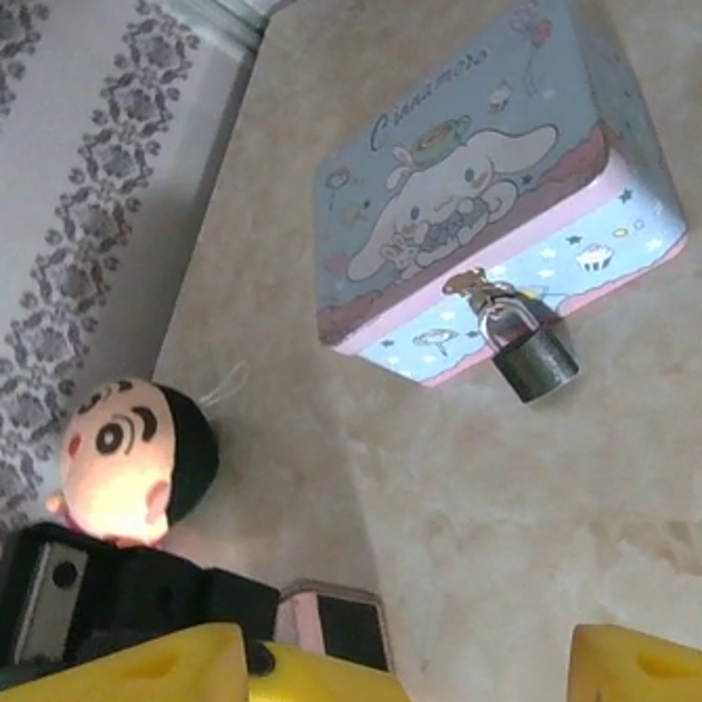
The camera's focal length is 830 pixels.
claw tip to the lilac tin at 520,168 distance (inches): 12
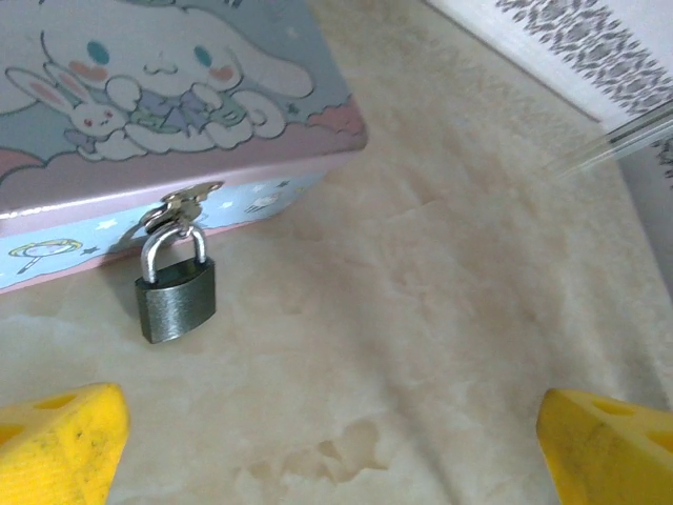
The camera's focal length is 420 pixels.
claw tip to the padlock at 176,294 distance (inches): 4
